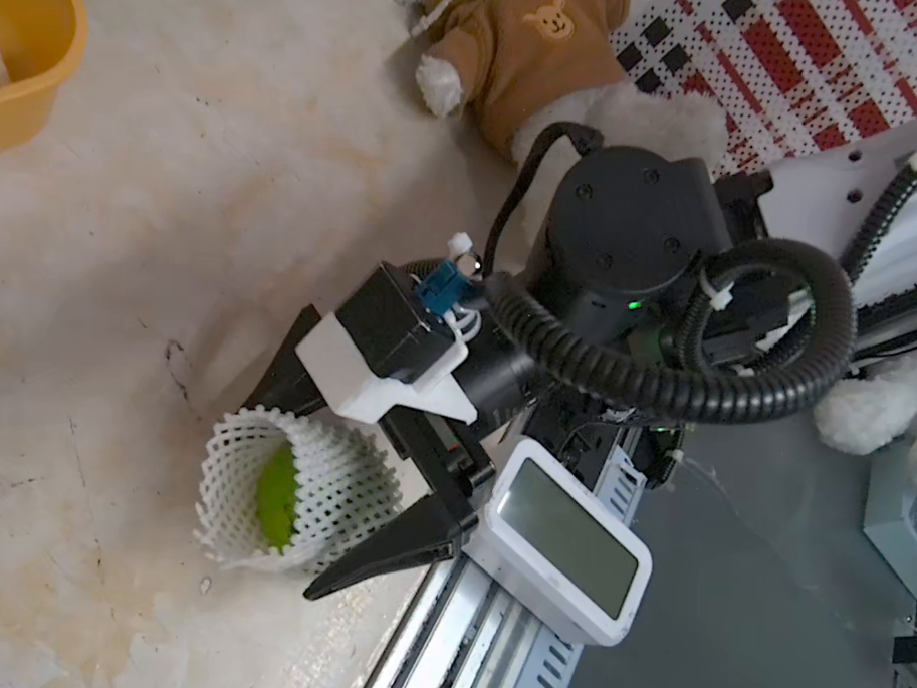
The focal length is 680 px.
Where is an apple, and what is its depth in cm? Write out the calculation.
Position in the image: (276, 502)
Edges: (274, 549), (279, 446)
Span in pixels = √((279 - 274)² + (549 - 446)²) = 103 px
Physical span ≈ 4.8 cm
Distance = focal length · physical span / span in pixels = 680 · 4.8 / 103 = 31.7 cm
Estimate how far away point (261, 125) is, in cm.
45.1
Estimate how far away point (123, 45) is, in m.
0.410
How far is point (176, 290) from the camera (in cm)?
39.1
